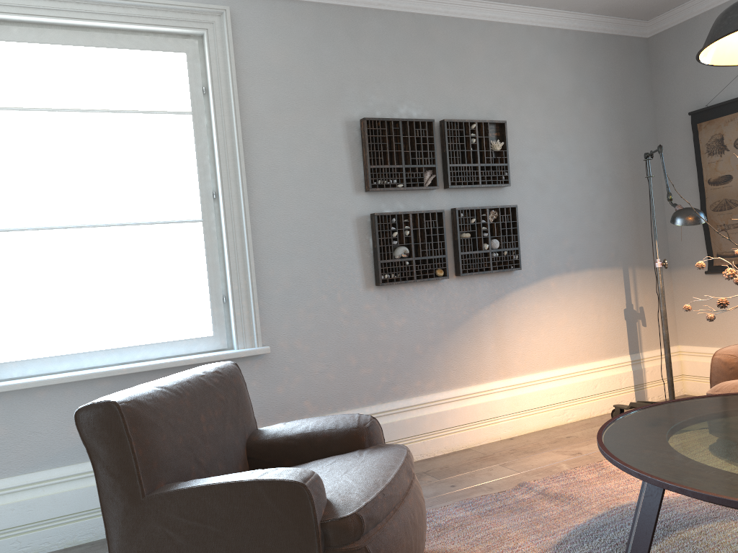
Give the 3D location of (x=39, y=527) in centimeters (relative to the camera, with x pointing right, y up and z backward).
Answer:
(-147, -114, -284)

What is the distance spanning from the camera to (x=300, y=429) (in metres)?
2.47

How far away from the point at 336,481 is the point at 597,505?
50.4 inches

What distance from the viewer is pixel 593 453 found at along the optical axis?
11.5ft

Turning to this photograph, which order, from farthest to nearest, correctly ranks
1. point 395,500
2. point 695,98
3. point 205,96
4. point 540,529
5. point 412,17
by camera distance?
point 695,98, point 412,17, point 205,96, point 540,529, point 395,500

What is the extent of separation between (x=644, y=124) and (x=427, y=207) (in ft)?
6.58

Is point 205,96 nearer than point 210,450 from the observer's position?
No

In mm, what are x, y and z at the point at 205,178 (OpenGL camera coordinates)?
(-846, 489, -3314)

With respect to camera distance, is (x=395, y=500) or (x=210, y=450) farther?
(x=210, y=450)

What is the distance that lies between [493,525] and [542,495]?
1.34 ft

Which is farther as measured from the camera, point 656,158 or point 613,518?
point 656,158

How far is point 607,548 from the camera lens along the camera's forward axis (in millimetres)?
2315

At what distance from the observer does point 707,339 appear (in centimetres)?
452

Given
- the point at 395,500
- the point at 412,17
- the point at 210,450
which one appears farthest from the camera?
the point at 412,17

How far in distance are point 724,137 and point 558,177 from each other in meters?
1.11

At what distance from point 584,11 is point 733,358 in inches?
99.4

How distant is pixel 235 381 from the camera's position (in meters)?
2.55

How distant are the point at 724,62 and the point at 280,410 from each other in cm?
252

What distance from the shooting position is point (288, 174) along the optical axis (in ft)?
11.4

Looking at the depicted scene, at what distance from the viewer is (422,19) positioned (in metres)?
3.90

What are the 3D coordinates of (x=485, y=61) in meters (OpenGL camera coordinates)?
(0.74, 1.35, -4.09)

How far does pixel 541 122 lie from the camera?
427 centimetres

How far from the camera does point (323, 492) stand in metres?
1.83
